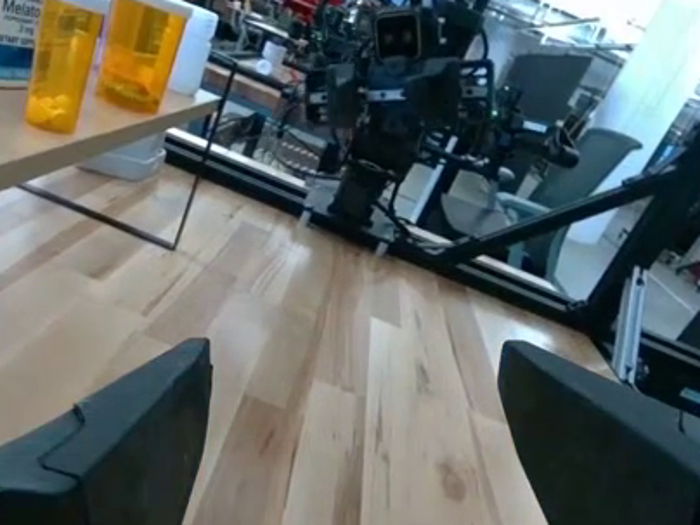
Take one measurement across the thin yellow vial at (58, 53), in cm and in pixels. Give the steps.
Physical size ≈ 2.3 cm
Edge pixels: (35, 51), (91, 58)
Apparent size = √((91 - 35)² + (58 - 51)²) = 56 px
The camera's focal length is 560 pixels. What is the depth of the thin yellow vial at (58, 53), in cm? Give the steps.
Distance = focal length × physical size / apparent size = 560 × 2.3 / 56 = 23.0 cm
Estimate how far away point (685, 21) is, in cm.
333.7
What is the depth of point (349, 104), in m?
0.615
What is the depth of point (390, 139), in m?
0.700
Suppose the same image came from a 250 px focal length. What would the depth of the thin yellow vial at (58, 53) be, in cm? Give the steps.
Distance = focal length × physical size / apparent size = 250 × 2.3 / 56 = 10.3 cm
